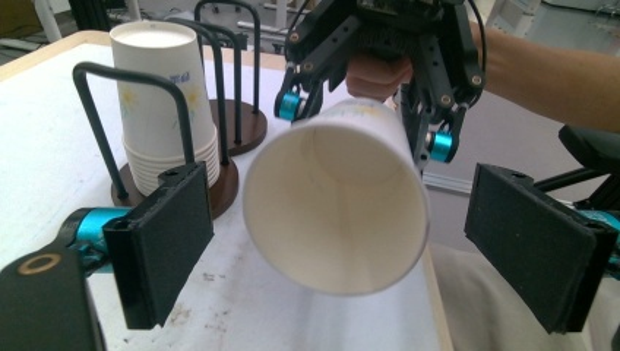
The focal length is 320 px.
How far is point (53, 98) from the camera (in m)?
0.385
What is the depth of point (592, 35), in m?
3.397
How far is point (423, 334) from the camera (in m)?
0.211
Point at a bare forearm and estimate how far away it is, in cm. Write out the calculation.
Pixel: (560, 82)
Edge pixels: (545, 116), (560, 50)
Span in pixels = sqrt((560 - 545)^2 + (116 - 50)^2) = 68 px
Real span: about 6.4 cm
Depth = focal length * real span / span in pixels = 320 * 6.4 / 68 = 30.1 cm
